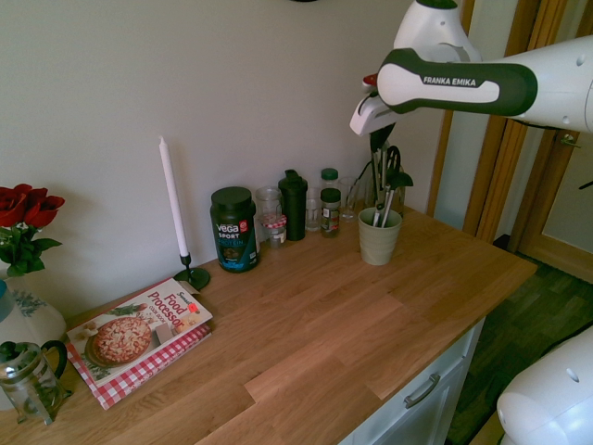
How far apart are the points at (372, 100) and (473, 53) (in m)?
0.189
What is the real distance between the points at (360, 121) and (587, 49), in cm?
39.0
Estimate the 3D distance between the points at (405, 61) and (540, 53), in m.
0.179
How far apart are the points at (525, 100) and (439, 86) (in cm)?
11.5
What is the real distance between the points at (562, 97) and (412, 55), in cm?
22.2
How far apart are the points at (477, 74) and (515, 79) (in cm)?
4.7
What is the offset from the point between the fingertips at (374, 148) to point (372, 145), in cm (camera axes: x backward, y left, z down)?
1.1, 0.9, -0.7
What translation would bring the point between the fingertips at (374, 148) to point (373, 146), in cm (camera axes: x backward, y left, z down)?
1.6, 0.6, -0.3
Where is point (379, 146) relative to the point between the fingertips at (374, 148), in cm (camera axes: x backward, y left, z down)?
2.2, -0.6, -0.2
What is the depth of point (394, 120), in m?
0.801
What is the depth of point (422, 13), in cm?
59.9
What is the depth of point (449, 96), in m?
0.512
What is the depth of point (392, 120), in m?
0.799
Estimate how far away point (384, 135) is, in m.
0.850
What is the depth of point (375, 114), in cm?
74.0
